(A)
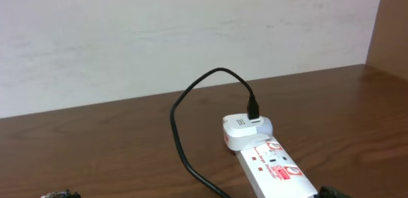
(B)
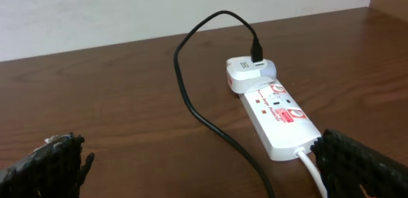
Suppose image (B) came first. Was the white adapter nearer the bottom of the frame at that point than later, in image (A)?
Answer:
No
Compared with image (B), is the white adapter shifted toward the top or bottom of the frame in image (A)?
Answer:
Bottom
